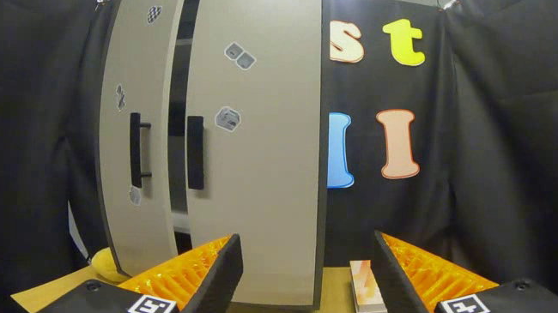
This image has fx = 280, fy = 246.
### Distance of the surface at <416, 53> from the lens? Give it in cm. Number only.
107.4

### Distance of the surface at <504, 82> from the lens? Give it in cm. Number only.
69.2

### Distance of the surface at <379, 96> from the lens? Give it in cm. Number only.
105.4

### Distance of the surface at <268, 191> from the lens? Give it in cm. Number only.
48.9

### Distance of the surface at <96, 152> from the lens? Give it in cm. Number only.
56.0

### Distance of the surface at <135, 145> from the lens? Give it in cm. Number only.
47.1

